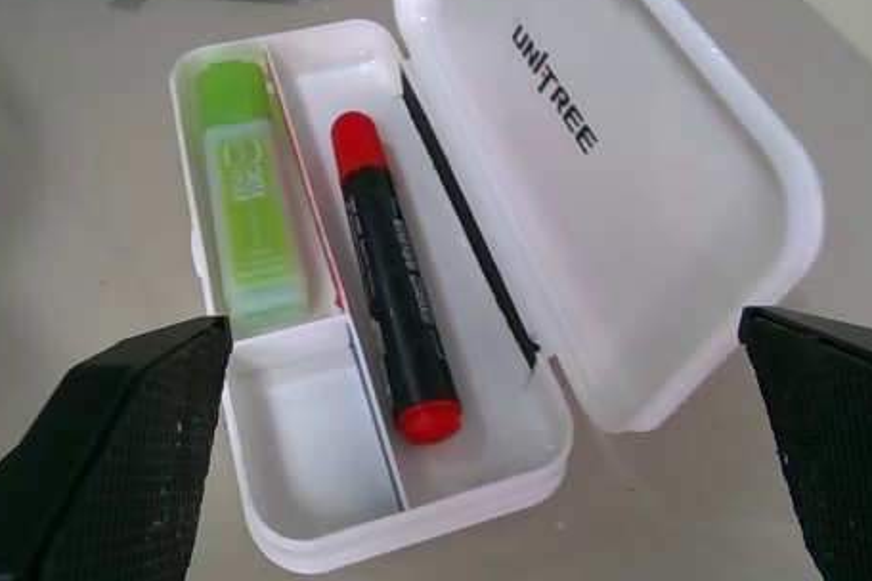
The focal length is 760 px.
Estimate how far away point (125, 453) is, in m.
0.068
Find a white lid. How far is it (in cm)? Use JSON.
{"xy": [654, 220], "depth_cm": 16.9}
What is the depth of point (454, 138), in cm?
25.9
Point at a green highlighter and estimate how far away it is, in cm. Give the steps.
Location: (259, 258)
Edges: (211, 202), (286, 188)
Size in the image = sqrt((286 - 211)^2 + (202 - 188)^2) = 76 px
Physical size ≈ 2.4 cm
Depth = focal length * physical size / size in the image = 760 * 2.4 / 76 = 24.0 cm
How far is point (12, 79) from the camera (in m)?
0.293
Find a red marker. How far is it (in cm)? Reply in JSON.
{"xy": [425, 402], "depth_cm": 19.3}
